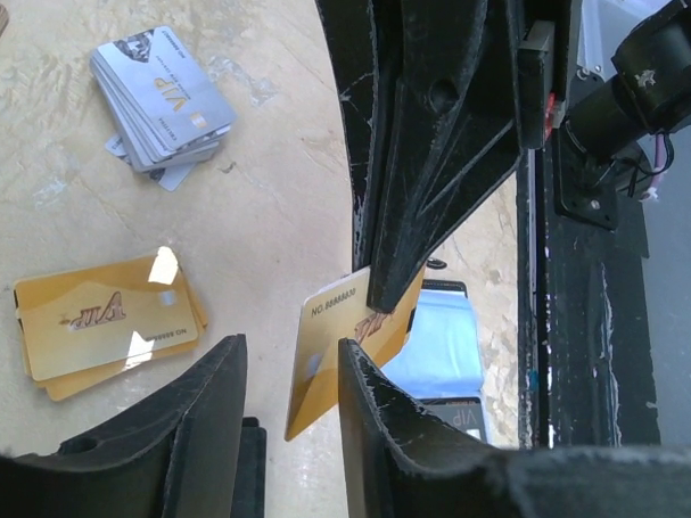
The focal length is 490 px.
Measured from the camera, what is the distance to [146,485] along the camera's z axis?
0.059 meters

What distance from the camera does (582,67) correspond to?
1.849 feet

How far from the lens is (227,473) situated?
0.376ft

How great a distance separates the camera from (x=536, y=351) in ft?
1.326

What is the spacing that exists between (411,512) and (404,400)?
0.151ft

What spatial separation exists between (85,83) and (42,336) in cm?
18.2

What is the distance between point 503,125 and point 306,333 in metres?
0.096

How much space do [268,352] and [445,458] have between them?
257mm

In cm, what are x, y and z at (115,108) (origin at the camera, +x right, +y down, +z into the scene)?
(-14.8, -9.7, 30.7)

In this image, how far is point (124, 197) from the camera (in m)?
0.309

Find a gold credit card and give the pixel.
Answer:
(327, 358)

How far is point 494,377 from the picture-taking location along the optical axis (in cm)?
37.9

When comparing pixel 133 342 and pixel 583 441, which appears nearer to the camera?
pixel 133 342

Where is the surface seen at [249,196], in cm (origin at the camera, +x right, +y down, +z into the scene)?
(-6.9, -4.5, 34.7)

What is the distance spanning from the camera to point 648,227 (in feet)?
1.682

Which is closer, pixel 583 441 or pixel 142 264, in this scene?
pixel 142 264

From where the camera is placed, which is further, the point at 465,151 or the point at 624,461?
the point at 465,151

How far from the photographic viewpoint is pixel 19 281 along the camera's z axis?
0.814 ft
